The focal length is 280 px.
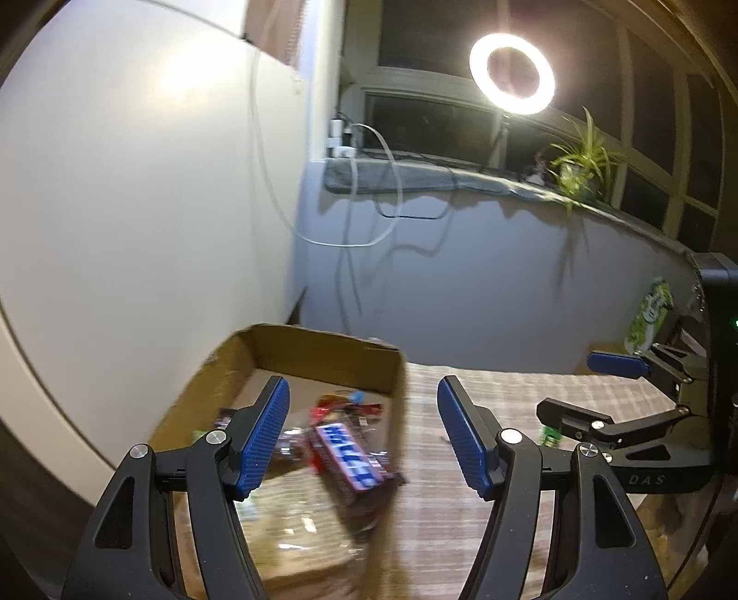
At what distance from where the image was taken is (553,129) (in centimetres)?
100.0

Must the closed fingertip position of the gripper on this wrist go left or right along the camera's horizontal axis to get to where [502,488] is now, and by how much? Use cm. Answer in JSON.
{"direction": "right", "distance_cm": 3.6}

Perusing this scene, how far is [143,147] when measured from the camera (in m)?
0.143

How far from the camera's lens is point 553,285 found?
0.664m

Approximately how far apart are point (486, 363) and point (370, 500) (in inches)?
30.68

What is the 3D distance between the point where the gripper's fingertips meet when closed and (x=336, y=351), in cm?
14.3

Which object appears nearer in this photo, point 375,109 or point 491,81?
point 491,81

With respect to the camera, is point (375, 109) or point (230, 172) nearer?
point (230, 172)

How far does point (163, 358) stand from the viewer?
0.211 metres

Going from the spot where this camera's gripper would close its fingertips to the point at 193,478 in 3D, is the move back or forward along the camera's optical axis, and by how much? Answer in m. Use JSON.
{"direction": "back", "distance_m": 0.076}

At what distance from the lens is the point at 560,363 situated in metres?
0.801

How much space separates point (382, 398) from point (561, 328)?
755 mm

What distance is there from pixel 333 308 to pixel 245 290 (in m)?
0.398

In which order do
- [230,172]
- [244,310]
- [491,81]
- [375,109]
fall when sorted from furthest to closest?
[375,109] > [491,81] > [244,310] > [230,172]

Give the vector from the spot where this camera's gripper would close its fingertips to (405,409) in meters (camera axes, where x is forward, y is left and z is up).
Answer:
(0.064, -0.030, -0.041)

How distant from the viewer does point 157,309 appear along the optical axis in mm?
202

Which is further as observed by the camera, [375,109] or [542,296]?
[375,109]

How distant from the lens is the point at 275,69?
315mm

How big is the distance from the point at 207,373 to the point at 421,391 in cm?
21.5

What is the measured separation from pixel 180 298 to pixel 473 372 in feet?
1.098

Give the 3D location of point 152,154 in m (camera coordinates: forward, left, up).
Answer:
(0.156, 0.170, 0.121)

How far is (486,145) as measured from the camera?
1.148 meters

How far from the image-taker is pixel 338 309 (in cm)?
77.2

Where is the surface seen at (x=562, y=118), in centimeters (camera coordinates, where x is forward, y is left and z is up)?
(95.5, -103.5, 97.6)

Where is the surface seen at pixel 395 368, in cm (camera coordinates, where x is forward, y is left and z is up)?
(26.0, -3.0, -5.9)

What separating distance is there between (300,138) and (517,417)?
613mm

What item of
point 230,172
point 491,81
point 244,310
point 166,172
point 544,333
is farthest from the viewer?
point 544,333
